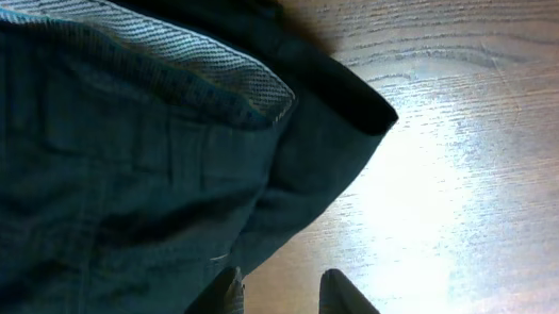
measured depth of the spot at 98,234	21.3 cm
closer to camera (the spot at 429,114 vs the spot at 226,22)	The spot at 226,22
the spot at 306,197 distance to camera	20.2 cm
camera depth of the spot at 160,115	18.1 cm
